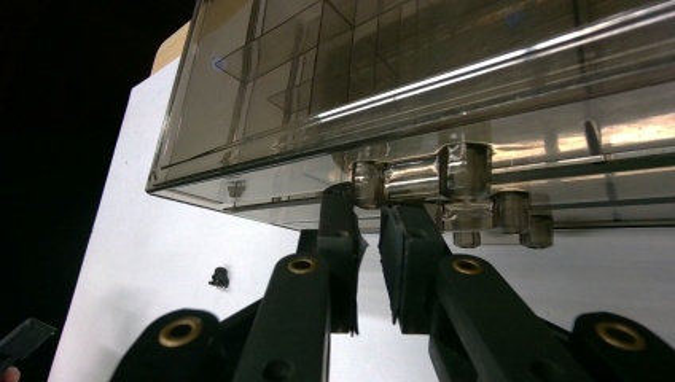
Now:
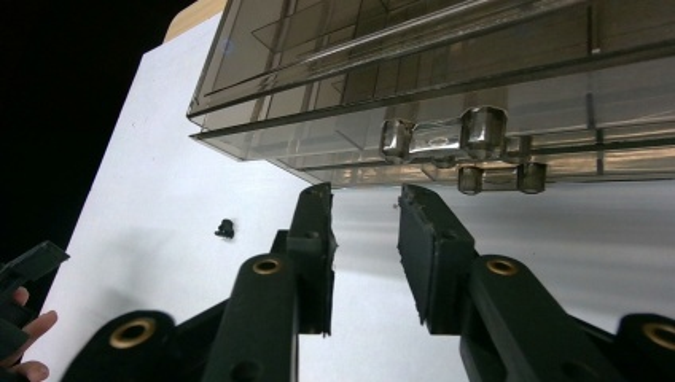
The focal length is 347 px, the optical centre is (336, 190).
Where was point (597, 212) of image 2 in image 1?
[618, 263]
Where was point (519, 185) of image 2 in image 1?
[522, 240]
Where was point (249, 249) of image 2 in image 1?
[244, 298]
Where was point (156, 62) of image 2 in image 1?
[145, 96]
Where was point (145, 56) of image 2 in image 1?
[134, 90]
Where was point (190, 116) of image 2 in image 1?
[150, 191]
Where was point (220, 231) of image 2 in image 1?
[214, 281]
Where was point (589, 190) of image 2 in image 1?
[606, 236]
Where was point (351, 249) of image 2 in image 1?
hidden
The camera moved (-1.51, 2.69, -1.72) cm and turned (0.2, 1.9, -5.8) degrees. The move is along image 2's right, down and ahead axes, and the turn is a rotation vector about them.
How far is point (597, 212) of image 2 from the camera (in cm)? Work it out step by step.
Match in image 1: (618, 263)
Lens distortion: small
Without the rotation = (618, 263) rotated by (-0.2, -1.9, 5.8) degrees = (591, 289)
Disparity in y = 289 − 212 = 77 px
Pixels from centre = 289 − 190 = 99 px
Depth = (focal length × move down − pixels from centre × move ahead) ÷ disparity = (347 × 2.69 − 99 × (-1.72)) ÷ 77 = (933.43 − (-170.28)) ÷ 77 = 1103.71 ÷ 77 = 14.3 cm
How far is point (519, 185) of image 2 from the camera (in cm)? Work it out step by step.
Match in image 1: (522, 240)
Lens distortion: small
Without the rotation = (522, 240) rotated by (-0.2, -1.9, 5.8) degrees = (502, 258)
Disparity in y = 258 − 185 = 73 px
Pixels from centre = 258 − 190 = 68 px
Depth = (focal length × move down − pixels from centre × move ahead) ÷ disparity = (347 × 2.69 − 68 × (-1.72)) ÷ 73 = (933.43 − (-116.96)) ÷ 73 = 1050.39 ÷ 73 = 14.4 cm
